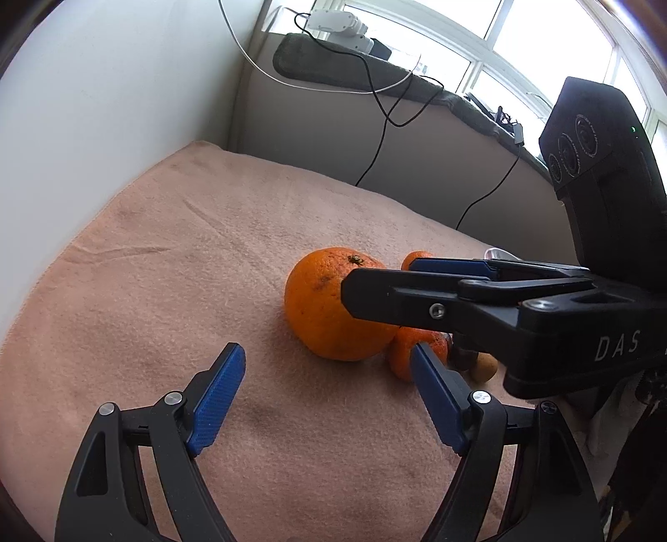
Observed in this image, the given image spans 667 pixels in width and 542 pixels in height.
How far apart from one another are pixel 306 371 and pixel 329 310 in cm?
4.3

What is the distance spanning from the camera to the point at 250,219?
8.58 inches

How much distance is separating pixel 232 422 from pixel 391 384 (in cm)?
9.9

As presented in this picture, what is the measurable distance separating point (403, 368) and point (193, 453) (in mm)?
126

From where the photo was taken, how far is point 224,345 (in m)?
0.135

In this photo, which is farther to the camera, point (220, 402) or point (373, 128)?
point (373, 128)

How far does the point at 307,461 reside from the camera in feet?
0.345

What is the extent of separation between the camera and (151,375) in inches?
4.15

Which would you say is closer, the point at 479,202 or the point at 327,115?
the point at 327,115

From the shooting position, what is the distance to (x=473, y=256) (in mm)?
322

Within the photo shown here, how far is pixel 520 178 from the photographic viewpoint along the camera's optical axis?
0.415m

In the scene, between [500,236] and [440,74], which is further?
[440,74]

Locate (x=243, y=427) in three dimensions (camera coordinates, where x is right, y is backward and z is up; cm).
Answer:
(-4.3, -10.8, -7.6)

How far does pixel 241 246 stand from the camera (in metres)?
0.194

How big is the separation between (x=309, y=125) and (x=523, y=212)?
0.520 m

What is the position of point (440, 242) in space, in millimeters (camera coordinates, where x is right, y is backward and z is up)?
(146, -309, 45)

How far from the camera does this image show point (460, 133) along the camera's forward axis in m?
0.374
